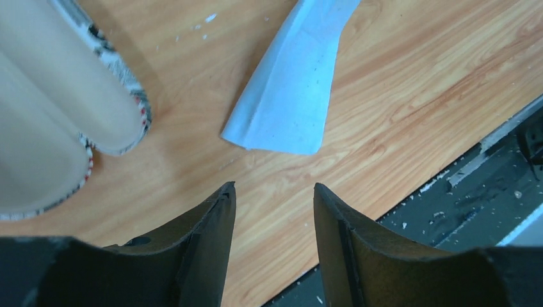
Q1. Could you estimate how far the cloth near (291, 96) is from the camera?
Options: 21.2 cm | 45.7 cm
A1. 21.2 cm

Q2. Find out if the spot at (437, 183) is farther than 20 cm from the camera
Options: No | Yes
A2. Yes

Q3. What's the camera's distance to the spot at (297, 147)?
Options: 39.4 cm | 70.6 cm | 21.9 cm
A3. 21.9 cm

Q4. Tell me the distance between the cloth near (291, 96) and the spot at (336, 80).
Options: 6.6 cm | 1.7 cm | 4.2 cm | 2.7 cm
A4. 4.2 cm

